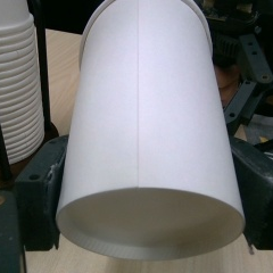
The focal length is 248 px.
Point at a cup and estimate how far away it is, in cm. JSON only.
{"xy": [147, 141], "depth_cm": 6.3}
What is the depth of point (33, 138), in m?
0.197
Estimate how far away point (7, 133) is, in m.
0.175
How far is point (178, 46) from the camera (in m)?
0.082
